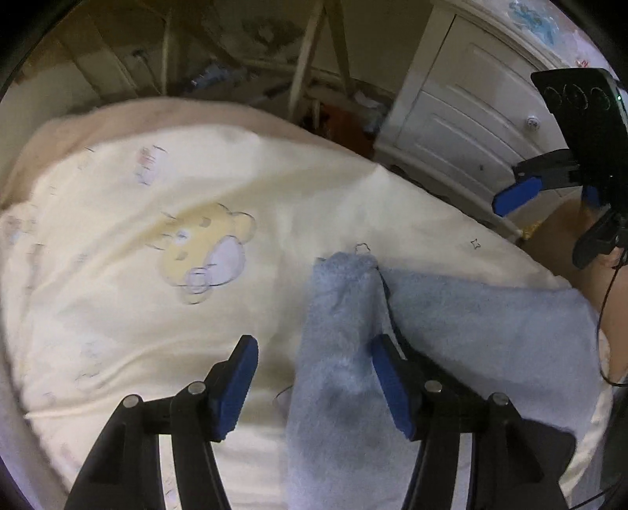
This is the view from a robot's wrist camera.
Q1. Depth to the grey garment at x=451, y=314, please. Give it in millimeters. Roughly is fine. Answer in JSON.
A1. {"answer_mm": 135}

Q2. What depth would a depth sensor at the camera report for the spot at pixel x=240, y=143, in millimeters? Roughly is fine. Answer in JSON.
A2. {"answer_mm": 124}

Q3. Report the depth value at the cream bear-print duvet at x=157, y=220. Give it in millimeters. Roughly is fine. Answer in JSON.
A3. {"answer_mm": 131}

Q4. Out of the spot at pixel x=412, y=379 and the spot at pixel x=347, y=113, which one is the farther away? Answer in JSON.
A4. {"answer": "spot at pixel x=347, y=113"}

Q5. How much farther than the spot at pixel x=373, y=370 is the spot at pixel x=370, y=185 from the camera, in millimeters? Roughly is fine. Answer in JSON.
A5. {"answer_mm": 23}

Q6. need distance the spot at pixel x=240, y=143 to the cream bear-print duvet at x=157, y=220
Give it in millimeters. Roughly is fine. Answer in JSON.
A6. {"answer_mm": 72}

